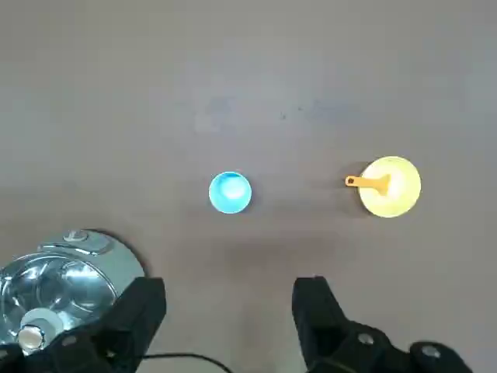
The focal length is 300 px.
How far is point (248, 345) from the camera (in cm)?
67.6
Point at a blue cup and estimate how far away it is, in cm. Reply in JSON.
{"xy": [230, 190], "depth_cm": 61.7}
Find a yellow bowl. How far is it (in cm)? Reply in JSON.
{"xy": [404, 188], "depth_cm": 60.8}
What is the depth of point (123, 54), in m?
0.589
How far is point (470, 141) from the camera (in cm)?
60.7
